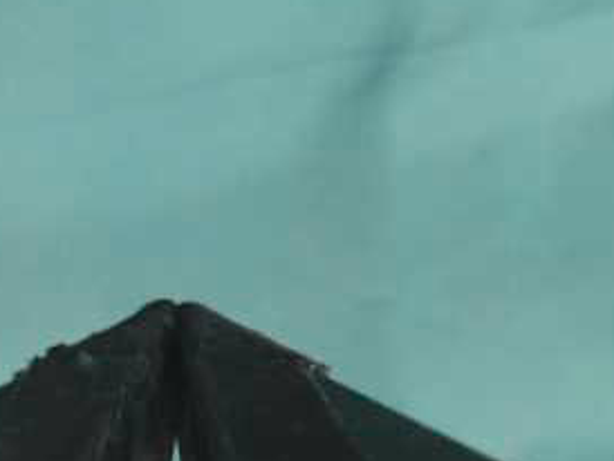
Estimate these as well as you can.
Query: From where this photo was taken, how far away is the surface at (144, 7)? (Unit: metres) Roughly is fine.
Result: 0.42 metres.
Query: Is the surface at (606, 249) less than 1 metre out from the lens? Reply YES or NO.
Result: YES.
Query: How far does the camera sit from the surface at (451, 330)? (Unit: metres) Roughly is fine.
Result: 0.51 metres.
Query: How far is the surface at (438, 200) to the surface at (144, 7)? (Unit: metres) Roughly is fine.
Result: 0.12 metres.
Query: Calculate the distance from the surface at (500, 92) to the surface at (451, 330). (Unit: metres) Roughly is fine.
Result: 0.09 metres.
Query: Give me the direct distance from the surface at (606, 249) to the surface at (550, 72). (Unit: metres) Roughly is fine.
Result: 0.07 metres.
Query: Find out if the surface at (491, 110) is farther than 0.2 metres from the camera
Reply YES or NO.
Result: YES.
